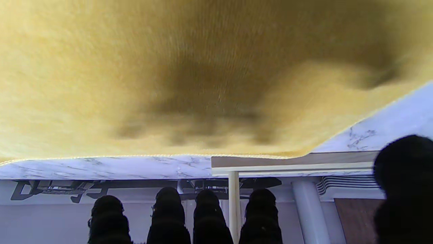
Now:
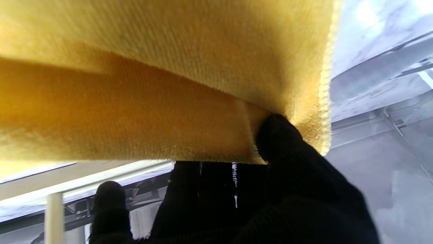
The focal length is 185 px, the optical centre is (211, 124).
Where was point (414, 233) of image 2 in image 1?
out of view
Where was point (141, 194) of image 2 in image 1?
[244, 188]
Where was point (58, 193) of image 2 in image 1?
[238, 171]
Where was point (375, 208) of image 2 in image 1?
out of view
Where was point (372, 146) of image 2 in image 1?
out of view
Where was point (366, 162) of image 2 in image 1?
out of view
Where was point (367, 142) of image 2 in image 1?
out of view
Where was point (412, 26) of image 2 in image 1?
out of view
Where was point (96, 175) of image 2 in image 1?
[273, 166]
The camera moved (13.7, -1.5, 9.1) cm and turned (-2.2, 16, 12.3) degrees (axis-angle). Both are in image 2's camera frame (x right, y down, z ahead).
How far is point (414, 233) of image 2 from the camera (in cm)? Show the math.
In image 1: out of view, so can't triangulate
Depth by eye ≈ 49.6 cm
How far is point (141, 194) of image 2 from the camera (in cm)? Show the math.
In image 1: (244, 188)
Lens distortion: small
Without the rotation = (244, 188) rotated by (2.2, -16, -12.3) degrees = (204, 176)
Parallax in x = 204 − 141 = 63 px
Pixels from centre = 204 − 211 = -7 px
Depth = (focal length × move right − pixels from centre × move ahead) ÷ parallax = (185 × 13.7 − (-7) × 9.1) ÷ 63 = (2534.5 − (-63.7)) ÷ 63 = 2598.2 ÷ 63 = 41.2 cm
